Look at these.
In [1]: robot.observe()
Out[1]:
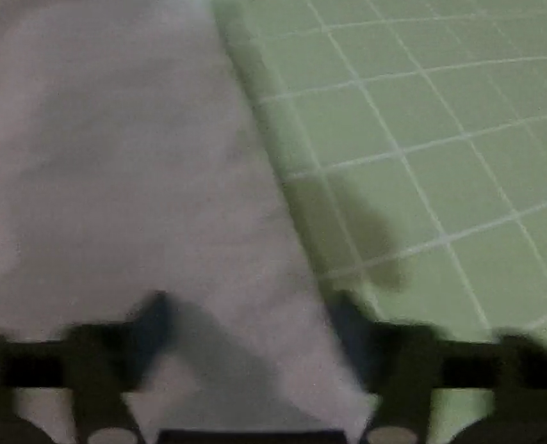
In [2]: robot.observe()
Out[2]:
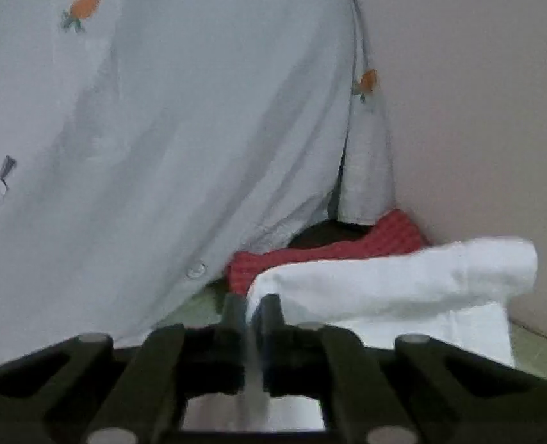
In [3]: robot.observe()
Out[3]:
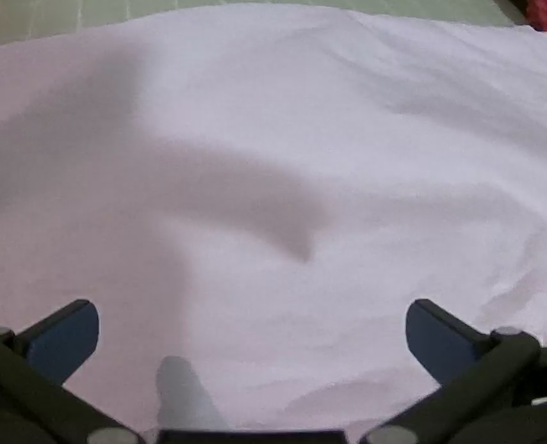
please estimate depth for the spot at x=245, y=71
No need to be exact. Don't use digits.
twenty-six centimetres

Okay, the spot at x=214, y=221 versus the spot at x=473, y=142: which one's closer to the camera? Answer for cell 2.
the spot at x=473, y=142

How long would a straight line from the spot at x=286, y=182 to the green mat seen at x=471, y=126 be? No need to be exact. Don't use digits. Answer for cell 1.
ten centimetres

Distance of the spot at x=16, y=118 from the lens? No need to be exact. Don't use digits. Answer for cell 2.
forty-one centimetres

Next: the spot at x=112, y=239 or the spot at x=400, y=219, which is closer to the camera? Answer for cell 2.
the spot at x=112, y=239

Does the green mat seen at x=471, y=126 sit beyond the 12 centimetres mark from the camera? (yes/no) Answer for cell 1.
yes

